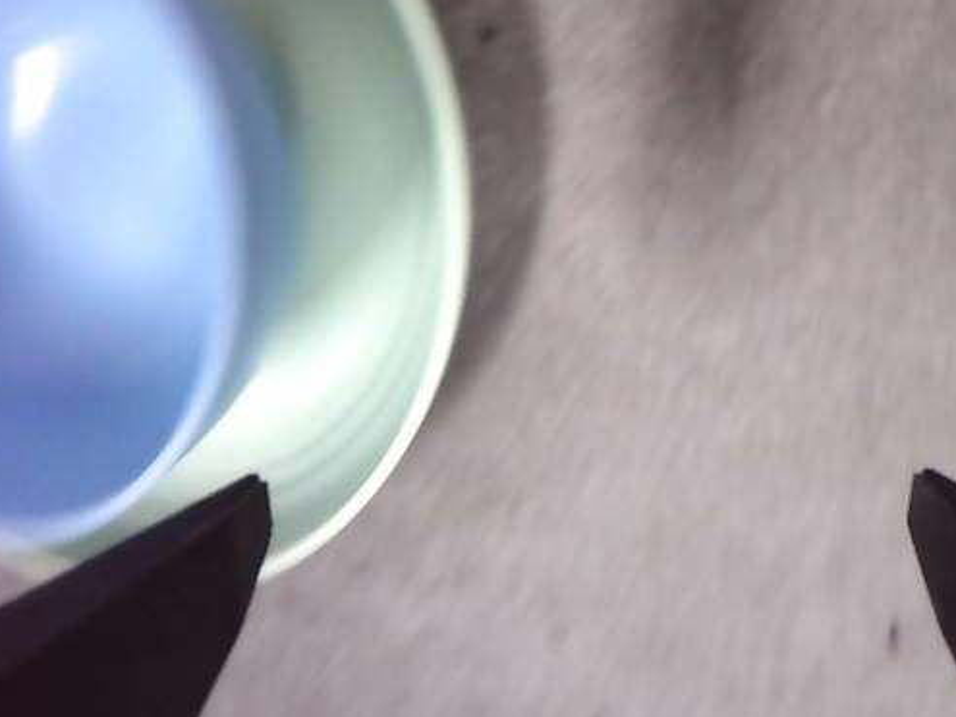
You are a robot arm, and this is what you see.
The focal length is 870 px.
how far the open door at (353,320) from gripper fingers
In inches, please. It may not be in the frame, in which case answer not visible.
not visible
